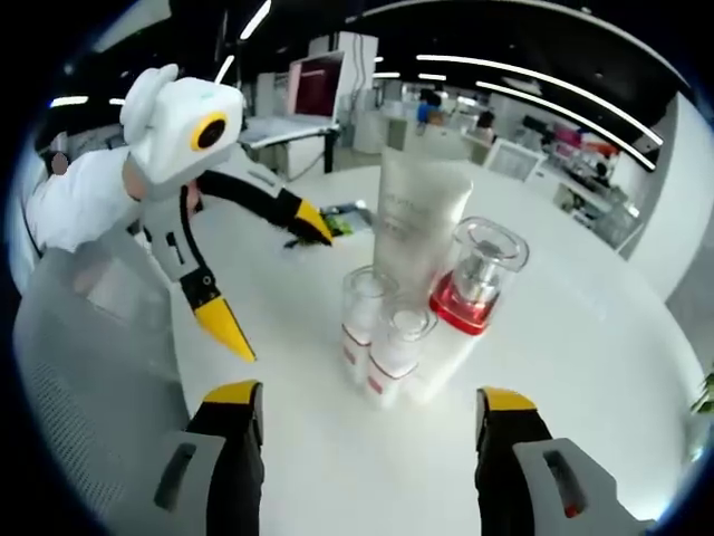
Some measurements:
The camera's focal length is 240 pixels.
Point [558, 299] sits 0.319 m from the camera.
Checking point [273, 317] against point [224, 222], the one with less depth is point [273, 317].
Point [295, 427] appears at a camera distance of 0.170 m.
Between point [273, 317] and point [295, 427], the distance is 0.128 m.
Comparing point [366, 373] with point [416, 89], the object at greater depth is point [416, 89].
